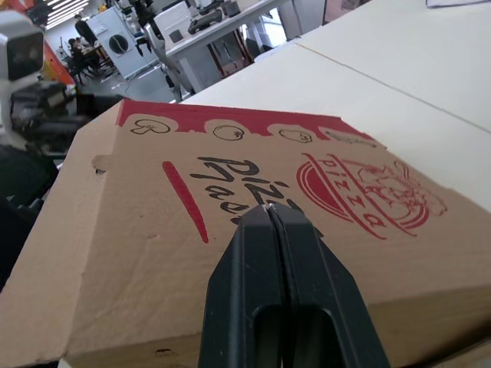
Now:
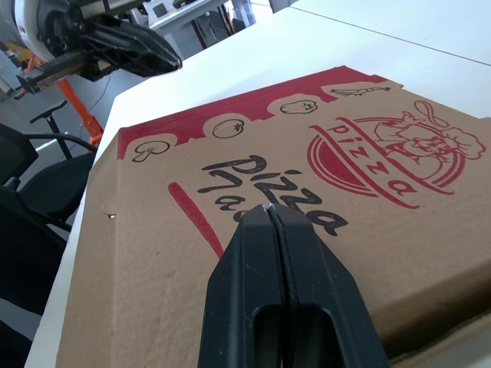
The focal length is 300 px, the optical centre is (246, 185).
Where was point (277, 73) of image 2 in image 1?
hidden
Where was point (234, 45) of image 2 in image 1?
[245, 82]
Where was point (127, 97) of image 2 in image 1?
hidden
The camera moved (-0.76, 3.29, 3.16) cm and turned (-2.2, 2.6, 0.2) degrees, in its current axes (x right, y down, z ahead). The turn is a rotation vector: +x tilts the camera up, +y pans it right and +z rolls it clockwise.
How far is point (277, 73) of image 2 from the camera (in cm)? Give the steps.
Match in image 1: hidden, so can't triangulate
Depth: about 38.2 cm
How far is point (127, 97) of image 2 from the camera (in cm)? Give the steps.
Match in image 1: hidden, so can't triangulate
Depth: about 58.2 cm
